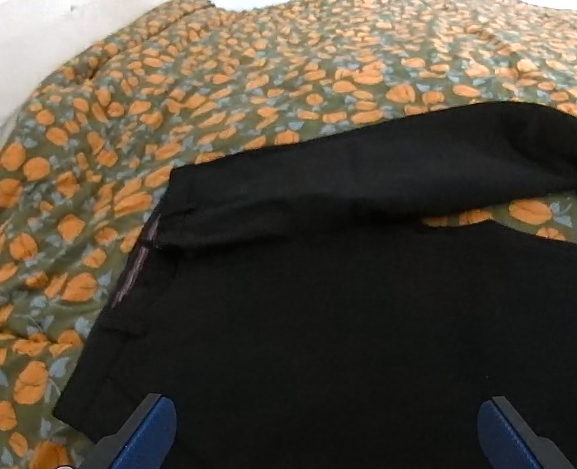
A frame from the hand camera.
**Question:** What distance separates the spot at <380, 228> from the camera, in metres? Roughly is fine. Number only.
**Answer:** 0.29

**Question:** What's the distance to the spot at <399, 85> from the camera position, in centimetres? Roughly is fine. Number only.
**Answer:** 54

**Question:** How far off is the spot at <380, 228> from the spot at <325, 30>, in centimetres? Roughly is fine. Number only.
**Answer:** 90

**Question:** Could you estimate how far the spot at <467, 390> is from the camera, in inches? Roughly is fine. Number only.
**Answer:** 7

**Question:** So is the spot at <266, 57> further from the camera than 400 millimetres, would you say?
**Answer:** yes

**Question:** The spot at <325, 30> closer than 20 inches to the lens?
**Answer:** no

